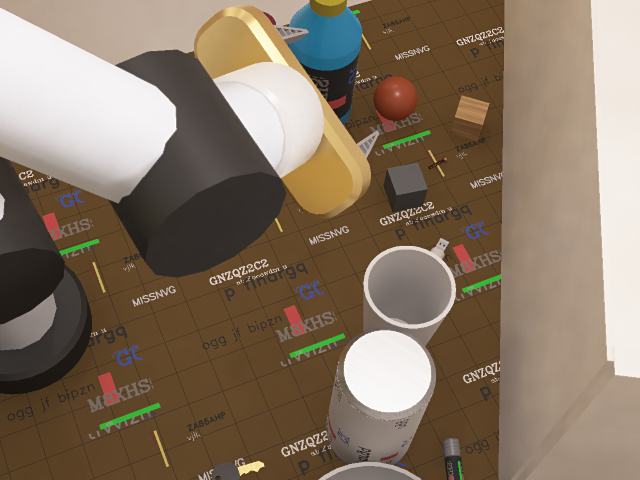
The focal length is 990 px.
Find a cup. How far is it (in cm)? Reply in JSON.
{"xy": [408, 291], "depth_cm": 76.7}
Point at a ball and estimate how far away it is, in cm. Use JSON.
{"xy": [395, 98], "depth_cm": 87.4}
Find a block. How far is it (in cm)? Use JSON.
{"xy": [469, 118], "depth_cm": 88.0}
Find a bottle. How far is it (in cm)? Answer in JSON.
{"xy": [329, 51], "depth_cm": 80.1}
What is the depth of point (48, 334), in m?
0.743
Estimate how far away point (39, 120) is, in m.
0.450
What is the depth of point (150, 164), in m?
0.490
